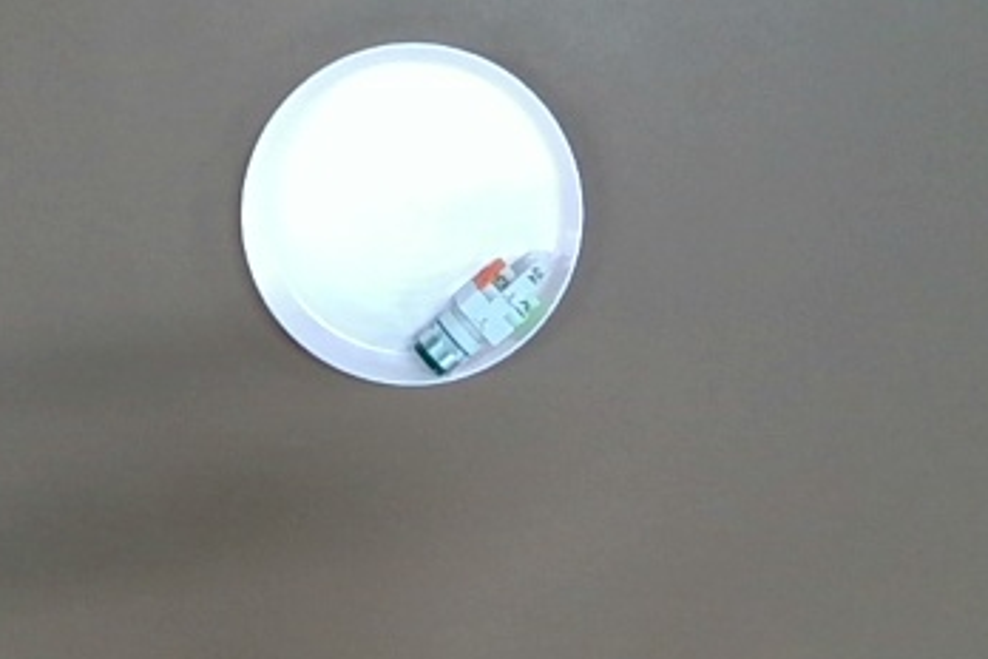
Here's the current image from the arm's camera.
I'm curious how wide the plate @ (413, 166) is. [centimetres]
18.3 centimetres
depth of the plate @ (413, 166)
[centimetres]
60.2 centimetres
